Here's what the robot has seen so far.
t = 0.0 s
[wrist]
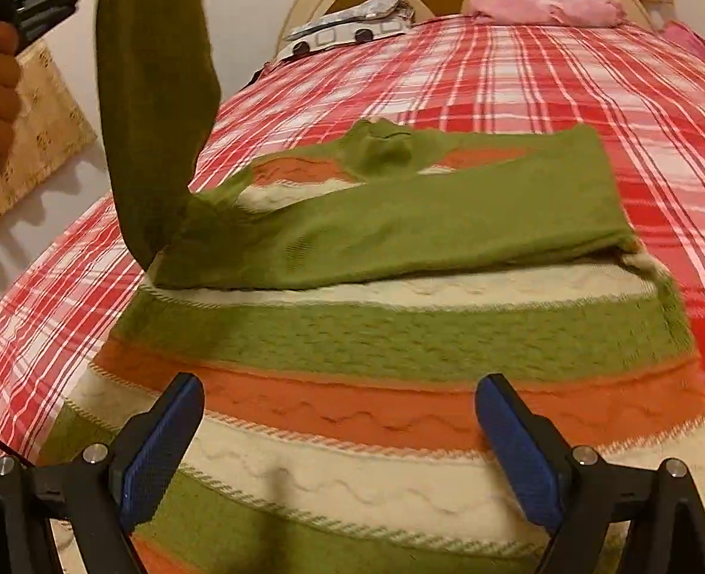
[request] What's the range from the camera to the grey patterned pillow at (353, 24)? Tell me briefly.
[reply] Looks like 1.21 metres.
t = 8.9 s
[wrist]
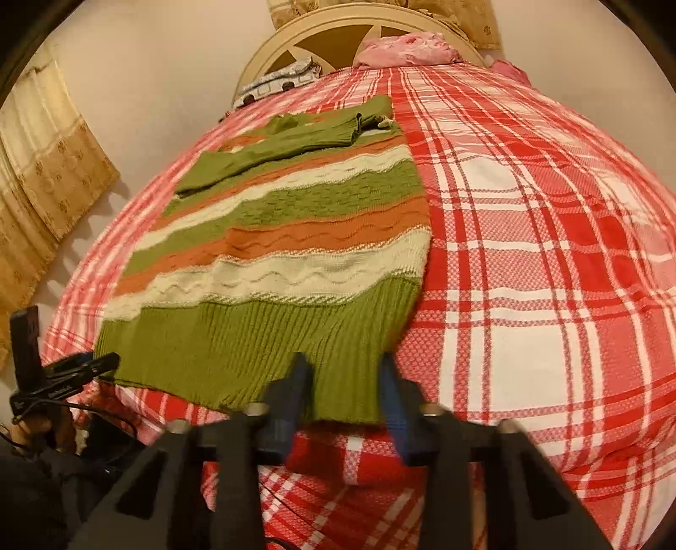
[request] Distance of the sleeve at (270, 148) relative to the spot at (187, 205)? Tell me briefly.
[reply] It's about 0.16 metres.
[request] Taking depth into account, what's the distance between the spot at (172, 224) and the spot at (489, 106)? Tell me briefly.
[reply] About 0.58 metres apart.
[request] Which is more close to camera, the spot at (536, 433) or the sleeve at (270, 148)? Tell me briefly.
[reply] It's the spot at (536, 433).
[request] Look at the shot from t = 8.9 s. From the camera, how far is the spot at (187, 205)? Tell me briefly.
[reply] Roughly 0.36 metres.
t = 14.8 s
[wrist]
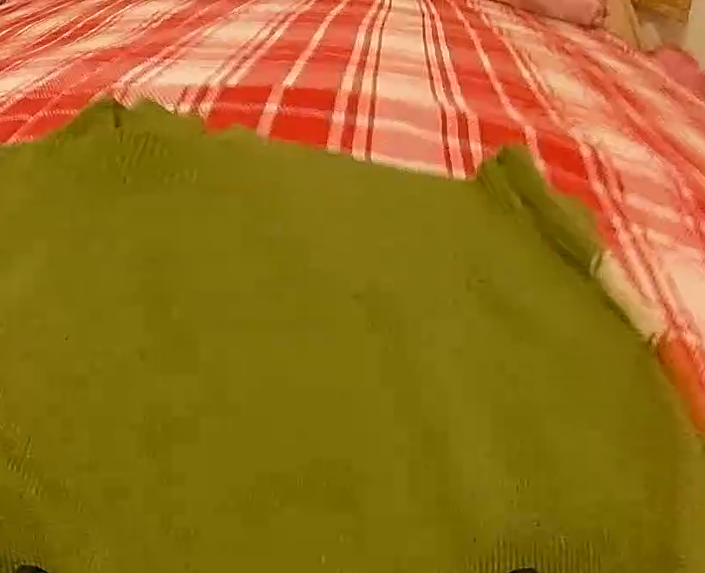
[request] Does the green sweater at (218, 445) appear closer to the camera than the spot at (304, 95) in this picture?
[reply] yes
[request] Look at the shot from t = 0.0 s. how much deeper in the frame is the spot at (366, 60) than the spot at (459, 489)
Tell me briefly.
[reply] by 0.73 metres
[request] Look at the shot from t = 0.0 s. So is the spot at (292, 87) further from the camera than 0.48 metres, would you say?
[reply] yes
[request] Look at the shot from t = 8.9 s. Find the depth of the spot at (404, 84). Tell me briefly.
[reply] The depth is 0.58 metres.
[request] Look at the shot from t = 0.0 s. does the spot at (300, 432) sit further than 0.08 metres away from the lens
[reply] yes
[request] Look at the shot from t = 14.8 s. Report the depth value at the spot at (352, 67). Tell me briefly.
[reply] 0.43 metres or so.
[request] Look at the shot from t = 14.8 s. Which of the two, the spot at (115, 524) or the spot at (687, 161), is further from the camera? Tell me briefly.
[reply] The spot at (687, 161) is more distant.
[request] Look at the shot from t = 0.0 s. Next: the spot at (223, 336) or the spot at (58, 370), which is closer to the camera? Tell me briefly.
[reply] It's the spot at (223, 336).
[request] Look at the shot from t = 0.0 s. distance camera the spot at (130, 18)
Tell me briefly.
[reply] Estimated at 0.13 metres.
